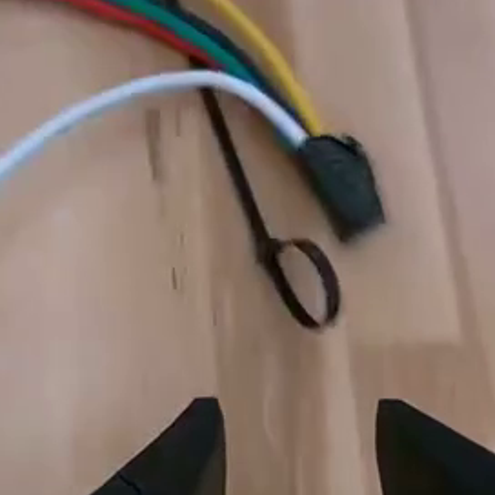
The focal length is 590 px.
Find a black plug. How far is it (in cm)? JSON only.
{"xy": [339, 181], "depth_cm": 19.3}
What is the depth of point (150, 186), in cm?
19.0
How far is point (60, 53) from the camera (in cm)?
19.2
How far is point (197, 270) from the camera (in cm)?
18.8
